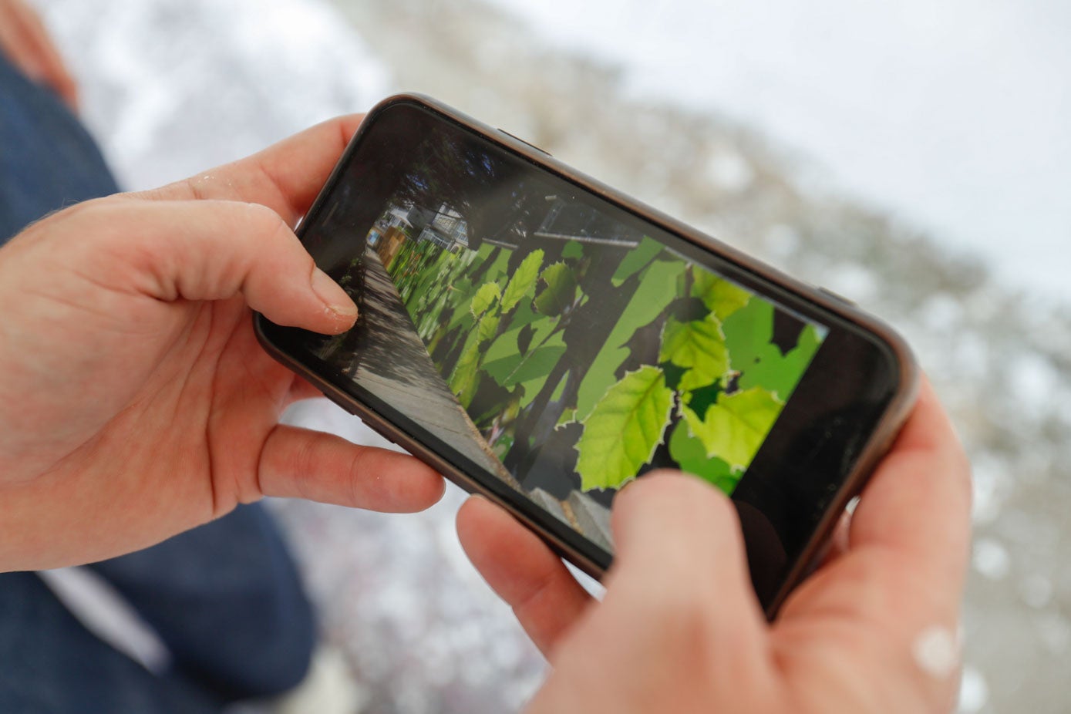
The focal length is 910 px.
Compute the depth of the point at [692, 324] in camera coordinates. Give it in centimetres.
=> 18.6 cm
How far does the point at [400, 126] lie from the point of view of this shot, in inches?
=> 8.6 in
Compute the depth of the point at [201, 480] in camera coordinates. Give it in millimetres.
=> 223 mm
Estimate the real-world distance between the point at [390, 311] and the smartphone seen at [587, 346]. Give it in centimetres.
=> 5.0 cm
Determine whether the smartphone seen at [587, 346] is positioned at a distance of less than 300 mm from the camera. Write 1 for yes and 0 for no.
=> 1
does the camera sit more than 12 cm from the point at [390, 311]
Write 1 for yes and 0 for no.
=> 1
